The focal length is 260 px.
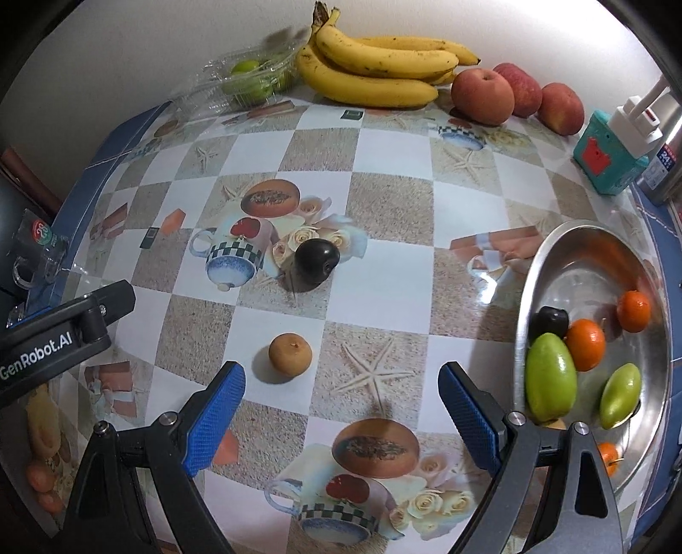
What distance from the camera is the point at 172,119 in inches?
11.63

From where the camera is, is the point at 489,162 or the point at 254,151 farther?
the point at 254,151

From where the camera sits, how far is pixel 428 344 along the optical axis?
155mm

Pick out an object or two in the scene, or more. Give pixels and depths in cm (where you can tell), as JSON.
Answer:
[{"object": "small brown round fruit", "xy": [290, 354], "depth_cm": 13.9}, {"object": "dark plum", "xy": [550, 321], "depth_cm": 13.0}, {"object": "white power plug", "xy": [640, 124]}, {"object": "steel bowl", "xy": [571, 252]}, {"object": "teal box", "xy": [605, 157]}]

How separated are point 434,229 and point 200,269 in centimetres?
18.4

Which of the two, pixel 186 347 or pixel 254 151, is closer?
pixel 186 347

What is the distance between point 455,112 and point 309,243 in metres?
0.241

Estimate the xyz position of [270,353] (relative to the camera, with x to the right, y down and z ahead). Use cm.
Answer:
(-4.0, 3.5, 14.3)

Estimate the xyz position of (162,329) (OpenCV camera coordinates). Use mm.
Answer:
(-145, 30, 176)

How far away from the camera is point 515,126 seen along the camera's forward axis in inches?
8.47

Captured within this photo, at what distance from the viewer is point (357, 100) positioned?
0.737ft

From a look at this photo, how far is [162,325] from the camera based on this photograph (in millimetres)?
177

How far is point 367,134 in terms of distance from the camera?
214 mm

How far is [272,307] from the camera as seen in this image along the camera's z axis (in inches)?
6.81

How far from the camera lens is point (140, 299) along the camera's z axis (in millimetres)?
188

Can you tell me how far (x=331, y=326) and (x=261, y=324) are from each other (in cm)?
4.7

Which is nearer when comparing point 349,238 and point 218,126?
point 349,238

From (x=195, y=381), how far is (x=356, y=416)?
11.6 cm
